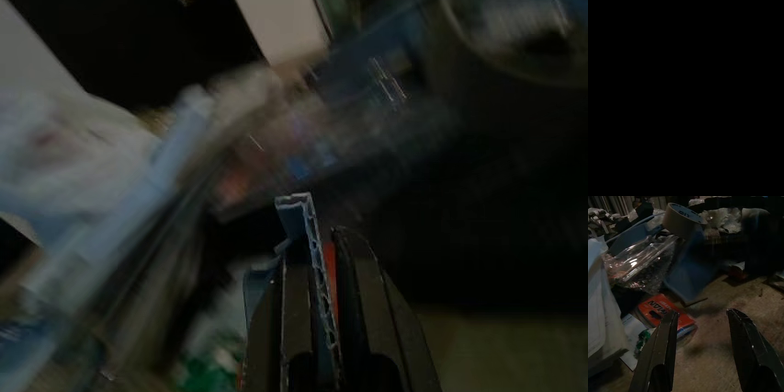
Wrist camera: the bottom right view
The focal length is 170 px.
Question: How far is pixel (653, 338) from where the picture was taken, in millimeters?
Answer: about 79 millimeters

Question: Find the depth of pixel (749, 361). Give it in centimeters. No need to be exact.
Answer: about 7 centimeters

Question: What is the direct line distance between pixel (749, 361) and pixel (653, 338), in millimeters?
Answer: about 44 millimeters

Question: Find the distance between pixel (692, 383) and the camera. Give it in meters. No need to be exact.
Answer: about 0.16 meters

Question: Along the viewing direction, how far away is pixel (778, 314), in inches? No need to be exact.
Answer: about 8 inches

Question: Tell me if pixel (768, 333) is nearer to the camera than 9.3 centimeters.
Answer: no

